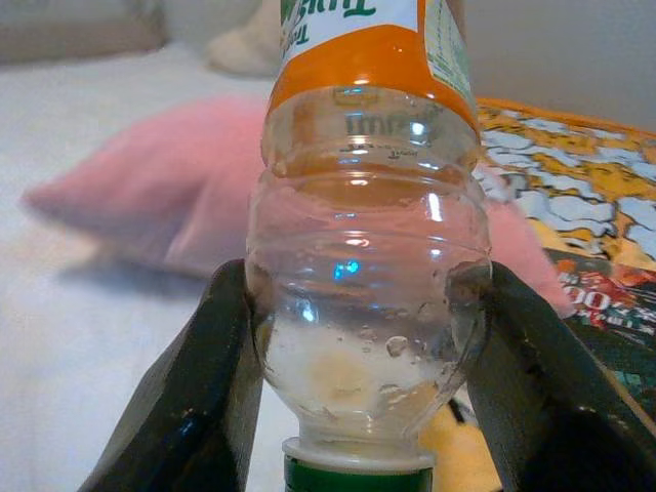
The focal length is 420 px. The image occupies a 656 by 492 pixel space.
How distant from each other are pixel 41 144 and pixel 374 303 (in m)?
0.650

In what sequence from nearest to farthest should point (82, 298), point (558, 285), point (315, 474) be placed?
point (315, 474) < point (558, 285) < point (82, 298)

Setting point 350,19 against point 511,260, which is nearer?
point 350,19

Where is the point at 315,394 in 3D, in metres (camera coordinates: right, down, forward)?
(-0.002, 0.029, 0.080)

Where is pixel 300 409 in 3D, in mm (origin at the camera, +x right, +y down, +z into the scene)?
(-5, 33, 84)

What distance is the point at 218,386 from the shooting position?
2.38 inches

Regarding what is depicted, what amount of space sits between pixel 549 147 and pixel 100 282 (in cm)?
86.1

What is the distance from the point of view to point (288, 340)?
79 mm

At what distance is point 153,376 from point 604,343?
35.4cm

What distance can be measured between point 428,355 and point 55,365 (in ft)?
0.974

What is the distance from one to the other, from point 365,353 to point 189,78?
1.028m

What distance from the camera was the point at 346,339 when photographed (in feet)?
0.253

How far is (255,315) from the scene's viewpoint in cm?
8.2

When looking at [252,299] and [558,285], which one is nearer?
[252,299]

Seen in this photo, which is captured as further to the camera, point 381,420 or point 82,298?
point 82,298

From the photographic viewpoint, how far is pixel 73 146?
0.577m

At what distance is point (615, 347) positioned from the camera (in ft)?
1.035

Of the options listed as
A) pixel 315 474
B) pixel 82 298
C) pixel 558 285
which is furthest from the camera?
pixel 82 298

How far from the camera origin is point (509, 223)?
305 millimetres

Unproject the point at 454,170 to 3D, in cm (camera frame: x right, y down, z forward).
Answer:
(2.5, -1.4, 8.1)

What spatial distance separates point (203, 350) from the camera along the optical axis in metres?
0.066

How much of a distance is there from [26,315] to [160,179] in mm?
143

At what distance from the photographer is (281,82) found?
3.39 inches
